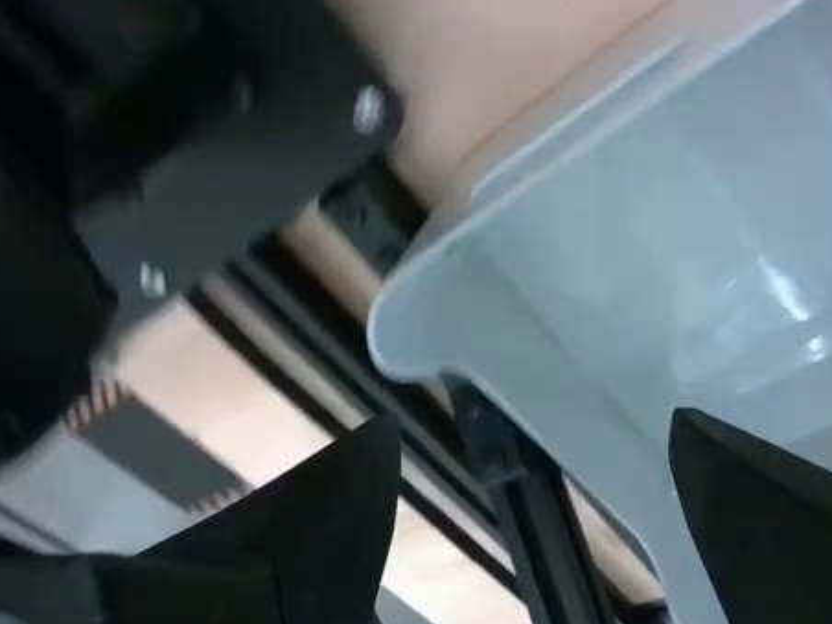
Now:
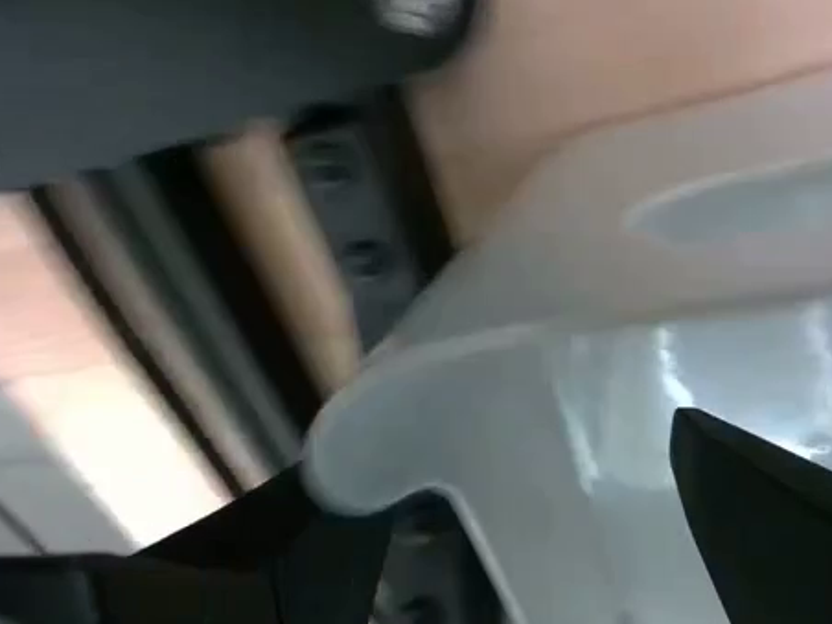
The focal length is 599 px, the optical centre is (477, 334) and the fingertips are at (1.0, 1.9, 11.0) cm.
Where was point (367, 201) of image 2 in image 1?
[379, 226]
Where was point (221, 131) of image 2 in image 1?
[283, 214]
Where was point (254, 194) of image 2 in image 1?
[322, 250]
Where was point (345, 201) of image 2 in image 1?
[367, 231]
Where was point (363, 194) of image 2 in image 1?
[375, 222]
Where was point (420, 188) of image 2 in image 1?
[408, 207]
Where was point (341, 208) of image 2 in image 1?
[366, 236]
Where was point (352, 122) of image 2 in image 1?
[356, 184]
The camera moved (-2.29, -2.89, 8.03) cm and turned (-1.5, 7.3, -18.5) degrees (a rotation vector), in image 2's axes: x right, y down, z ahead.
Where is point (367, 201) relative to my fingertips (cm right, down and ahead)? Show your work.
In image 1: (379, 226)
Lens distortion: small
With the camera's turn undone = (379, 226) rotated by (1.5, -7.3, 18.5) degrees = (343, 168)
Disparity in y = 168 - 201 = -33 px
Pixels from centre = 168 - 334 = -166 px
Depth = (focal length * move down - pixels from centre * move ahead) / disparity = (599 * (-2.89) - (-166) * 8.03) / (-33) = (-1731.11 - (-1332.98)) / (-33) = -398.13 / (-33) = 12.1 cm
Right of the camera = (x - centre x) * depth / focal length = (367 - 477) * 12.1 / 599 = -2.2 cm
Down from the camera = (y - centre y) * depth / focal length = (201 - 334) * 12.1 / 599 = -2.7 cm
Offset = (right, down, depth) - fingertips = (-2.2, -2.7, 12.1) - (1.0, 1.9, 11.0) = (-3.2, -4.6, 1.1) cm
Between the fingers? no
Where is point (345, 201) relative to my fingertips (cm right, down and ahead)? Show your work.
In image 1: (367, 231)
Lens distortion: small
With the camera's turn undone = (367, 231) rotated by (1.5, -7.3, 18.5) degrees = (329, 169)
Disparity in y = 169 - 201 = -32 px
Pixels from centre = 169 - 334 = -165 px
Depth = (focal length * move down - pixels from centre * move ahead) / disparity = (599 * (-2.89) - (-165) * 8.03) / (-32) = (-1731.11 - (-1324.95)) / (-32) = -406.16 / (-32) = 12.7 cm
Right of the camera = (x - centre x) * depth / focal length = (345 - 477) * 12.7 / 599 = -2.8 cm
Down from the camera = (y - centre y) * depth / focal length = (201 - 334) * 12.7 / 599 = -2.8 cm
Offset = (right, down, depth) - fingertips = (-2.8, -2.8, 12.7) - (1.0, 1.9, 11.0) = (-3.8, -4.7, 1.7) cm
Between the fingers? no
